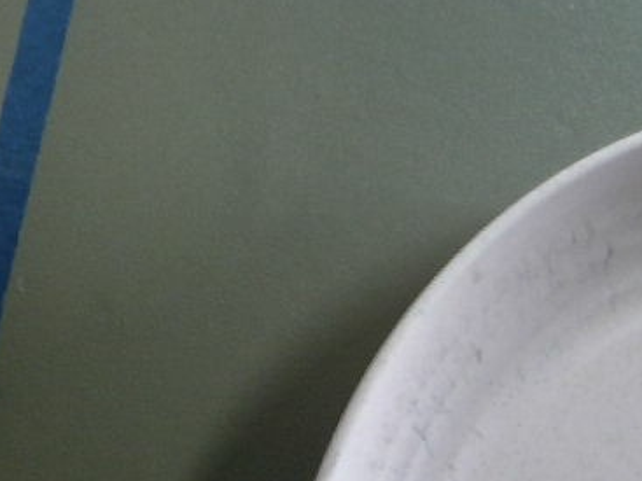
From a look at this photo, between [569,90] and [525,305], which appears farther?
[569,90]

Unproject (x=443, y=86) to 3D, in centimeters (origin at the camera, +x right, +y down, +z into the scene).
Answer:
(2.8, -3.6, 18.9)

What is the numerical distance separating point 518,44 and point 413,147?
0.119ft

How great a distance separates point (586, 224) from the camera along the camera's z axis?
0.536ft

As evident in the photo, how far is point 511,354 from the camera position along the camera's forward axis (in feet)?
0.548

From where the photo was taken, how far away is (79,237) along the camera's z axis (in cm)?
17.3

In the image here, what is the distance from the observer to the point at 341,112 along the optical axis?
0.185 m

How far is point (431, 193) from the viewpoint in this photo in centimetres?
18.6

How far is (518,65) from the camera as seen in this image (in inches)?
7.59

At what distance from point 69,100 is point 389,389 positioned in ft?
0.304

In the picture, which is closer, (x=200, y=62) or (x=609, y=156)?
(x=609, y=156)

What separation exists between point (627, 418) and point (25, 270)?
130 mm

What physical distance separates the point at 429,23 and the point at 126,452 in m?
0.117

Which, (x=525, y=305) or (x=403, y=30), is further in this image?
(x=403, y=30)

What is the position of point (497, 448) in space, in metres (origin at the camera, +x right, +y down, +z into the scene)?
(0.036, 0.042, 0.170)

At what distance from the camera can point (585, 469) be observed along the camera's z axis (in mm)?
174

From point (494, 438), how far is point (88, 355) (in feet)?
0.280

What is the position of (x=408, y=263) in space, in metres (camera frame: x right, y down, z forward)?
(0.019, 0.005, 0.184)

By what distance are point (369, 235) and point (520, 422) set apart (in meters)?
0.050

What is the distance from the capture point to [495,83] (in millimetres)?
192

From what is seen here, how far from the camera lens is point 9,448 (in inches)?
6.55
